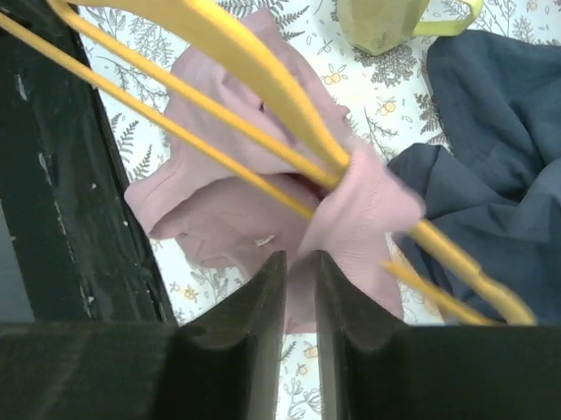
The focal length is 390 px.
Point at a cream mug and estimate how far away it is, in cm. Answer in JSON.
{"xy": [383, 4], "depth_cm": 28.4}
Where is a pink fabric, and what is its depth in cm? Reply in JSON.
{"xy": [225, 223], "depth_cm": 34.2}
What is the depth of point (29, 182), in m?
0.392
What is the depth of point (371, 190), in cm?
14.8
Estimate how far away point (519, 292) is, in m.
0.282
